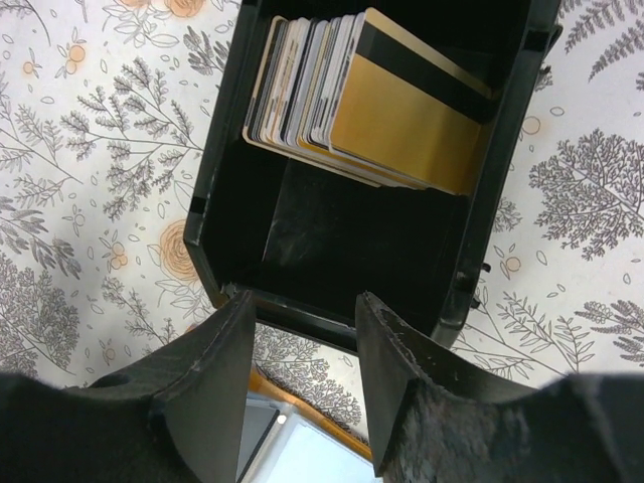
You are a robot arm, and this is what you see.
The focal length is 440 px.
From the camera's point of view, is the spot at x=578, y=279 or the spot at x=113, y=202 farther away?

The spot at x=113, y=202

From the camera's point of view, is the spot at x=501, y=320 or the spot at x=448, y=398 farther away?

The spot at x=501, y=320

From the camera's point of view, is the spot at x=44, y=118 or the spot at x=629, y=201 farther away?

The spot at x=44, y=118

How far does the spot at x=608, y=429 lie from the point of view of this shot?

3.2 centimetres

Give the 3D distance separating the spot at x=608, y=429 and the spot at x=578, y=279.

22.2 centimetres

